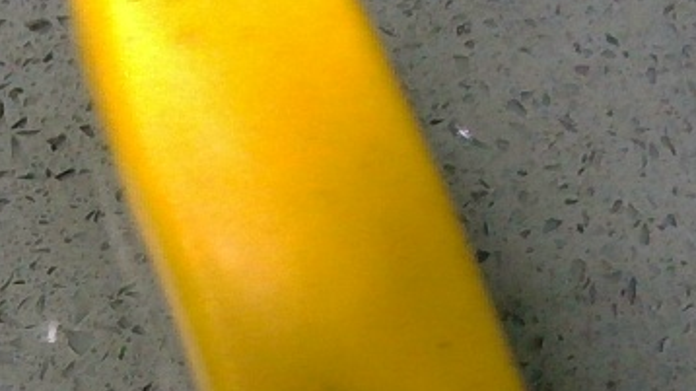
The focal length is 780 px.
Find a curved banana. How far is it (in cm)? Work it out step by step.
Location: (360, 388)
Endpoints: (180, 324), (465, 241)
Apparent size = √((465 - 180)² + (324 - 241)²) = 297 px
Real size ≈ 3.1 cm
Distance from the camera = focal length · real size / apparent size = 780 · 3.1 / 297 = 8.1 cm
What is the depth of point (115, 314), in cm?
10.8
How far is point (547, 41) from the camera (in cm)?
13.1
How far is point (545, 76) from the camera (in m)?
0.130
